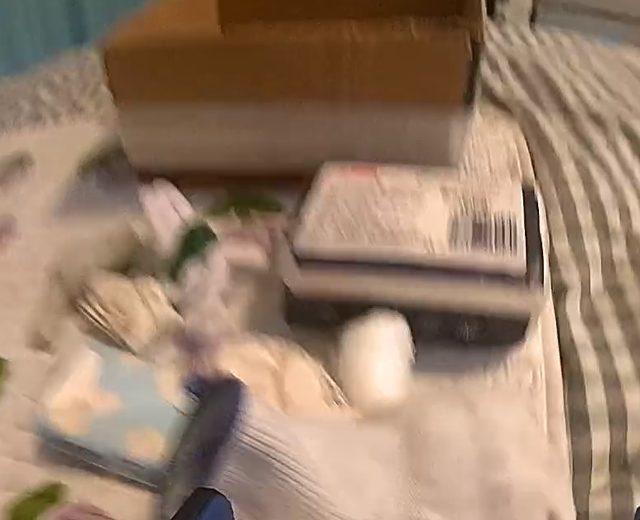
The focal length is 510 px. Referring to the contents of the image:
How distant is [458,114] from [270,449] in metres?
0.21

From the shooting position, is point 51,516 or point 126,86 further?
point 126,86

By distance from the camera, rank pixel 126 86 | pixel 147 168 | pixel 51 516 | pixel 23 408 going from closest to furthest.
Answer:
pixel 51 516 → pixel 23 408 → pixel 126 86 → pixel 147 168

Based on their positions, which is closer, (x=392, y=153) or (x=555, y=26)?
(x=392, y=153)

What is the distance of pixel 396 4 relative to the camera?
15.10 inches

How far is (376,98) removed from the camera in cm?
26.1

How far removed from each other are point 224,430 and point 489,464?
0.08 m

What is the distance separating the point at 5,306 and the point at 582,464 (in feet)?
1.09

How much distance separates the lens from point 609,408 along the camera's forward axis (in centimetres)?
19.0

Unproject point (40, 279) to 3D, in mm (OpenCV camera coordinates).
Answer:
(-181, 4, 294)

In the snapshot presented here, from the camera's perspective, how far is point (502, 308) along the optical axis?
0.20 m

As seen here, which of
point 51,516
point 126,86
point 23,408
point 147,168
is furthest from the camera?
point 147,168

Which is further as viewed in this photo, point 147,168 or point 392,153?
point 147,168

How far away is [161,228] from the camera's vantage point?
0.26 meters

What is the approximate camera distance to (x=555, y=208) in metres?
0.28

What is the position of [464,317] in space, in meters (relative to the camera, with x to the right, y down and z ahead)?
(0.060, 0.024, 0.207)

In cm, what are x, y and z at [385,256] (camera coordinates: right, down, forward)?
(2.7, -0.2, 20.9)

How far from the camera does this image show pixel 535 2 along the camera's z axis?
143.9 centimetres

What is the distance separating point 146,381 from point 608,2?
5.838 feet

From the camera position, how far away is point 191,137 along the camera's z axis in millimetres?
297

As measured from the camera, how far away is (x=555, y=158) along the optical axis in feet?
1.00

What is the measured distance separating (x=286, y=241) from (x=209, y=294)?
1.81 inches

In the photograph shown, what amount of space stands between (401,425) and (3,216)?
0.37 meters
